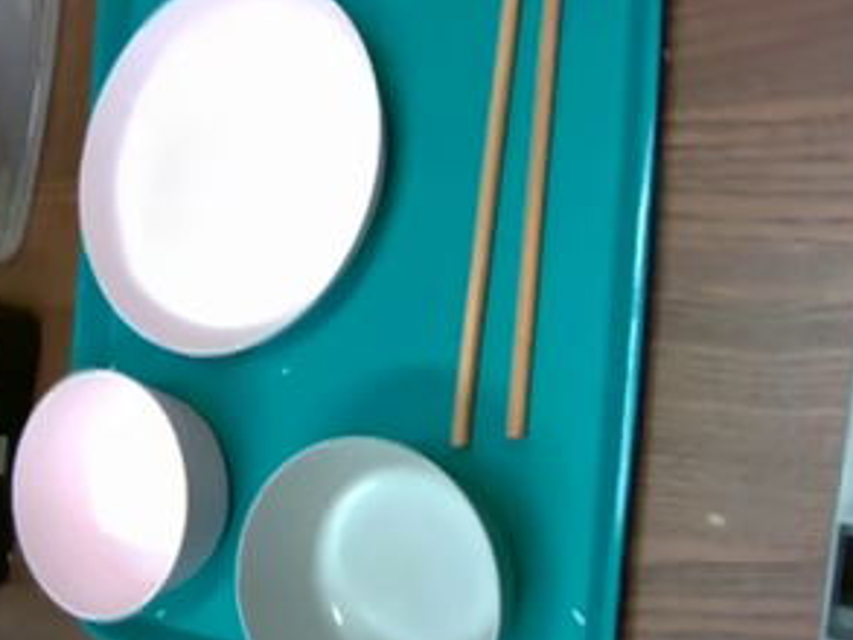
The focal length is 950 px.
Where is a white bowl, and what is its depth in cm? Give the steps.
Pixel: (371, 589)
Edge pixels: (240, 590), (499, 590)
Size in pixels = 499 - 240 = 259 px
Real size ≈ 10.8 cm
Depth = focal length · real size / size in pixels = 950 · 10.8 / 259 = 39.6 cm
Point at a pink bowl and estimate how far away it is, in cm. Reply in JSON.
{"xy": [117, 466], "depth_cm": 49.3}
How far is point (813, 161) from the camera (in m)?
0.333
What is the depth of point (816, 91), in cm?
33.3
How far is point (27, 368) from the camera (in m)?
0.546
